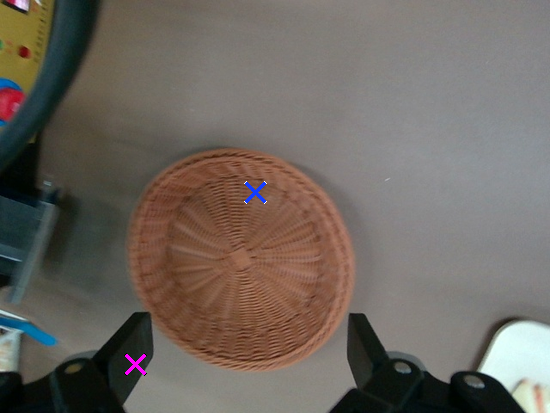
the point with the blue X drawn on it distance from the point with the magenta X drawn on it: 0.316 m
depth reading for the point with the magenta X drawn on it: 0.131 m
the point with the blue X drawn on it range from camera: 0.434 m
